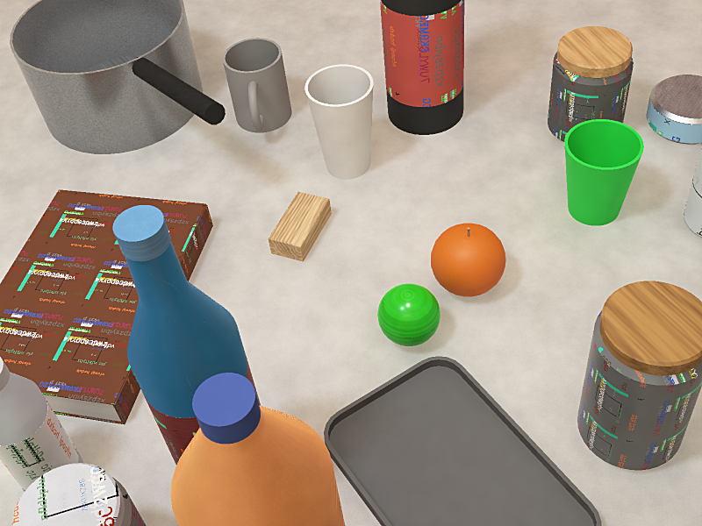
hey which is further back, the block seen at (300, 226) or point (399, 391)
The block seen at (300, 226) sits farther back.
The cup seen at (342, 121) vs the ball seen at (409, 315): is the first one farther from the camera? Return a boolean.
true
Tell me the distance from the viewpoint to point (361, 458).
That's 74.0 cm.
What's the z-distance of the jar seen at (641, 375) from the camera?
Roughly 62.3 cm from the viewpoint.
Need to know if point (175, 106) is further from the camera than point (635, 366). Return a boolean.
true
